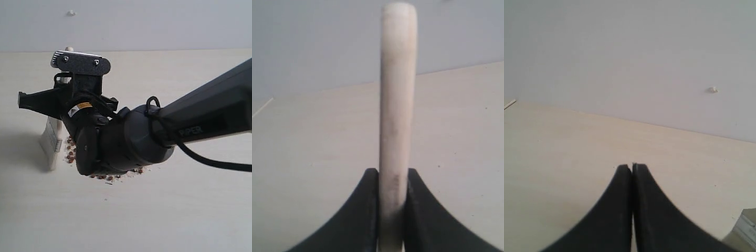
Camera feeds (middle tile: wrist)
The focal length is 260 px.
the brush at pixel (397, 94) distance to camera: 7.6cm
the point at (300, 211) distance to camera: 33.4cm
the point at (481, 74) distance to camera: 41.4cm
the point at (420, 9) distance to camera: 41.2cm
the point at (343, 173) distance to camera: 35.8cm
